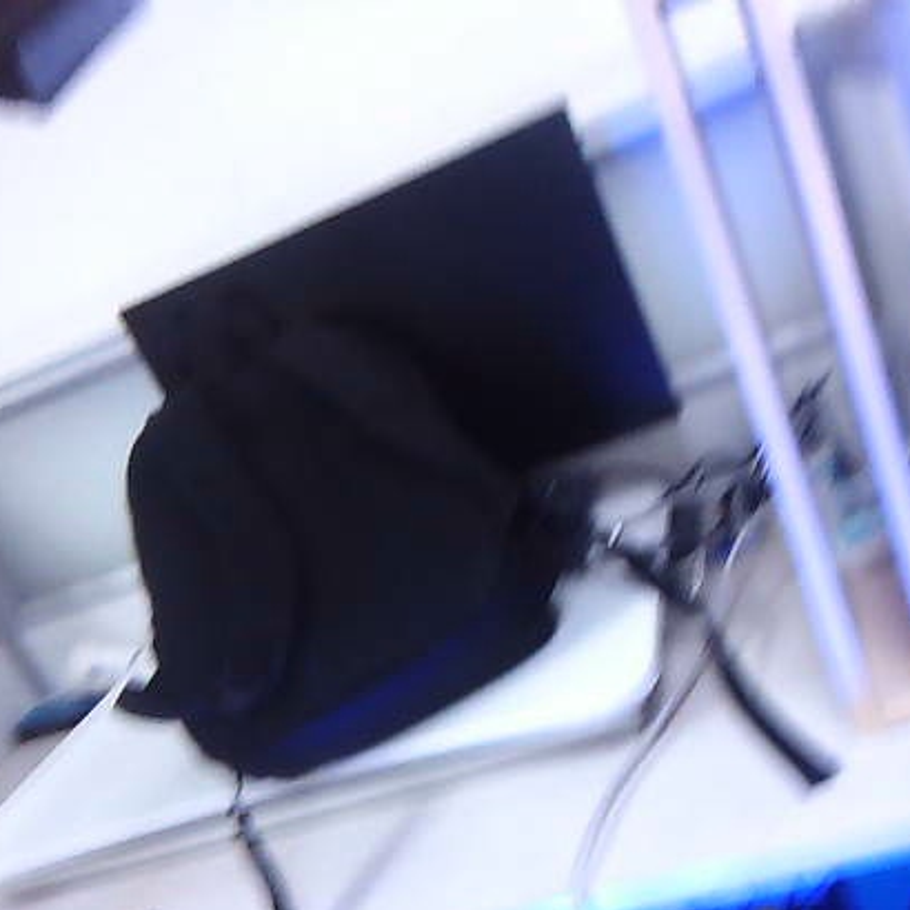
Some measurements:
The backpack is approximately 13 inches in width.
